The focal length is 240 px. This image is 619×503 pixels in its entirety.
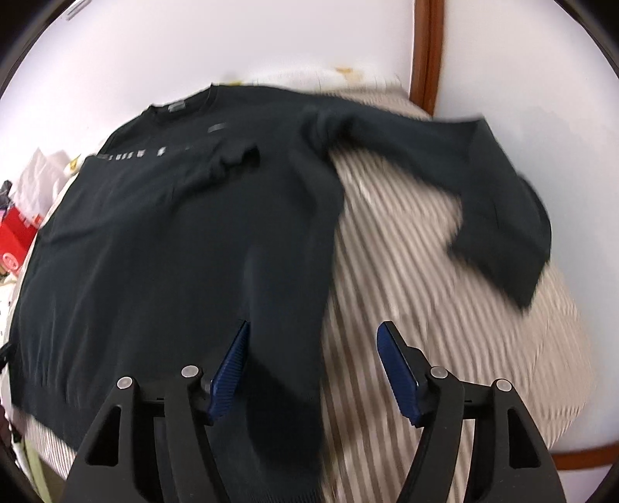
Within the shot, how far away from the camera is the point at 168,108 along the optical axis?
0.363 meters

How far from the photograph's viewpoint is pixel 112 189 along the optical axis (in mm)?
246

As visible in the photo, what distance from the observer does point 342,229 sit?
18.2 cm

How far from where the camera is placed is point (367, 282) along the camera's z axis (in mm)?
155

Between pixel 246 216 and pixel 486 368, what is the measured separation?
0.204 metres

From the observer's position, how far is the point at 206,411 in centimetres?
5.9

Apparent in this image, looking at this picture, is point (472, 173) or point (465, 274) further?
point (472, 173)

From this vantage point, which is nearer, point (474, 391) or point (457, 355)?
point (474, 391)

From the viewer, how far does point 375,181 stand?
0.209 meters

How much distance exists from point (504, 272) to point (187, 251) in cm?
24.7

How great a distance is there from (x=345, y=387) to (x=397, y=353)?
5.2 centimetres

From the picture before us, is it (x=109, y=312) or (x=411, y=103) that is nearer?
(x=109, y=312)

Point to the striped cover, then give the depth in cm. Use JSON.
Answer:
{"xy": [406, 294], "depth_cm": 14.8}

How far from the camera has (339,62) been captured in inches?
15.37

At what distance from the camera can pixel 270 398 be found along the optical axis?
119 millimetres

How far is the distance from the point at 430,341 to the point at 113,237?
0.905ft

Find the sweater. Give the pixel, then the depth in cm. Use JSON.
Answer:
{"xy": [162, 247], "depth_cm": 16.6}

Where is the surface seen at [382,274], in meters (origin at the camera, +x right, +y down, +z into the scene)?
(0.047, 0.008, 0.158)

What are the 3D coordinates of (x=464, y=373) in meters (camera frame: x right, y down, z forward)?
(0.092, 0.067, 0.113)
